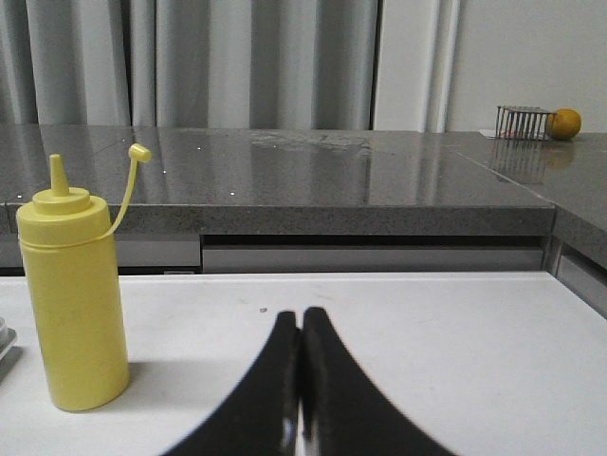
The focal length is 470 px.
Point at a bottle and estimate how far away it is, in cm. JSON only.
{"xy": [66, 233], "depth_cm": 32.5}
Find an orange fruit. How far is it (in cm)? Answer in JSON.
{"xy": [563, 123], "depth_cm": 110.4}
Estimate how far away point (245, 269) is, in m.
0.62
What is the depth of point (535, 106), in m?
1.22
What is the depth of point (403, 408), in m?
0.39
